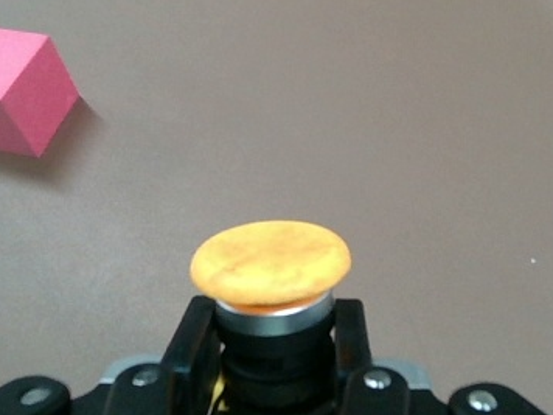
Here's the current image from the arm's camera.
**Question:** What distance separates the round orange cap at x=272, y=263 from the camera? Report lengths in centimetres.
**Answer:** ~13.5 centimetres

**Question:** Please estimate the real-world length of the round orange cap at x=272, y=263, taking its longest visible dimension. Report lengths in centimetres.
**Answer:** ~3.7 centimetres

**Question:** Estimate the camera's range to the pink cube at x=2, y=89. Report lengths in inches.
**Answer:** ~14.2 inches

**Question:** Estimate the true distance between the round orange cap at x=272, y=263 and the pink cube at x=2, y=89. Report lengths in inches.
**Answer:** ~11.5 inches

